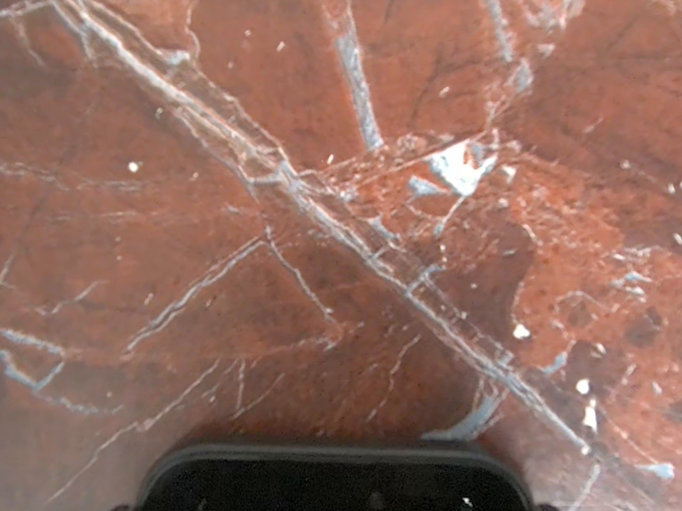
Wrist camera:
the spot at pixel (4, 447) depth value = 9.9 centimeters
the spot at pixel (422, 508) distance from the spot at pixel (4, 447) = 8.2 centimeters
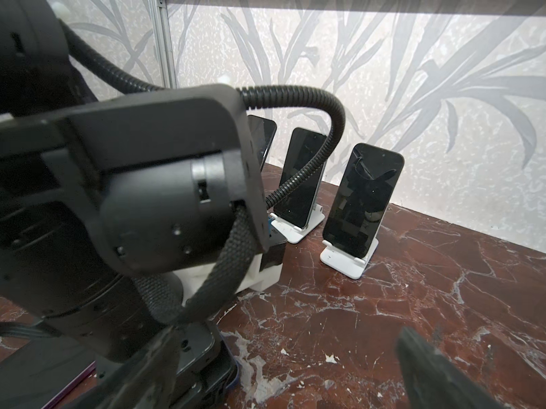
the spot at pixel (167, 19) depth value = 72.5 centimeters
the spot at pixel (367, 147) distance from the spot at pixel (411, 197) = 30.6 centimeters
